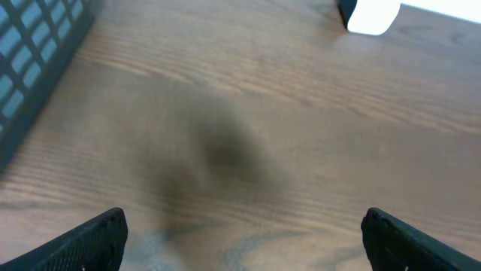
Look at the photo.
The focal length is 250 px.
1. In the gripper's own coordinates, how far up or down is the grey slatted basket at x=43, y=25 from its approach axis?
up by 2.6 inches
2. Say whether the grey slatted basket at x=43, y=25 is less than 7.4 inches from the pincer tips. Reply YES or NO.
NO
